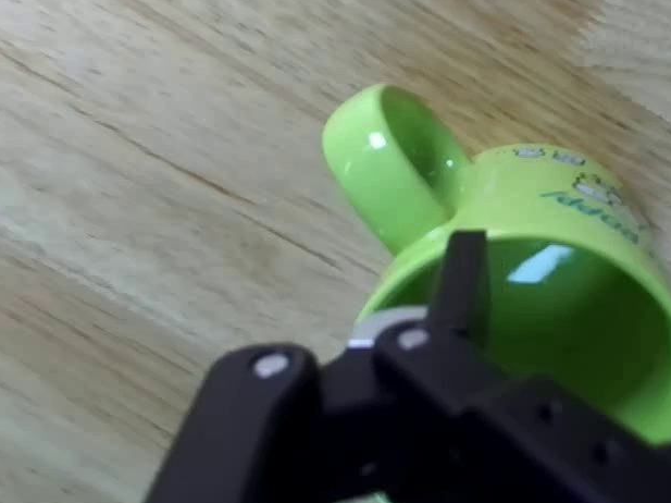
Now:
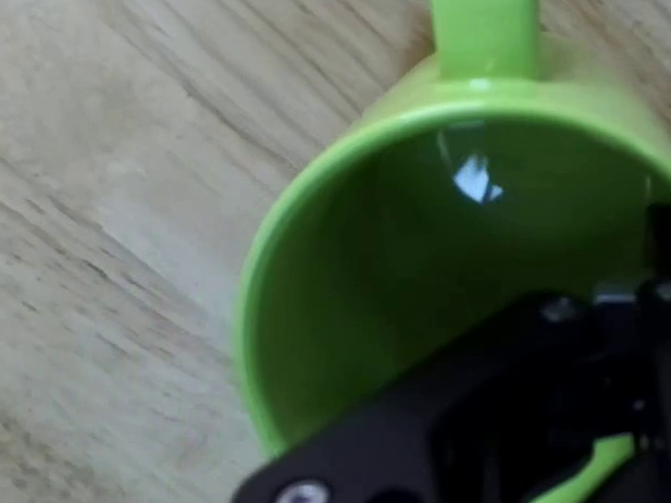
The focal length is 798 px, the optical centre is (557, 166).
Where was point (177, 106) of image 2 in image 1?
hidden
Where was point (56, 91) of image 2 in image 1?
hidden
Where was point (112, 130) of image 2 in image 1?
hidden
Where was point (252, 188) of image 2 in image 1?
out of view
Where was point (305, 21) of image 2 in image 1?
out of view
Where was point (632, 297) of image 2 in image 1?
on the gripper
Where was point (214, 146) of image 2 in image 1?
out of view
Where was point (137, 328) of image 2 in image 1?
out of view
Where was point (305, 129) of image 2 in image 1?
out of view
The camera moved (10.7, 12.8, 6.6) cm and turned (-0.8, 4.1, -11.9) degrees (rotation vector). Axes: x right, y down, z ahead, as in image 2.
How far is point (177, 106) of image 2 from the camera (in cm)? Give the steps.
Match in image 1: hidden, so can't triangulate
Depth ~ 23.3 cm
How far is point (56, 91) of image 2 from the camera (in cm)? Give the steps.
Match in image 1: hidden, so can't triangulate
Depth ~ 23.0 cm
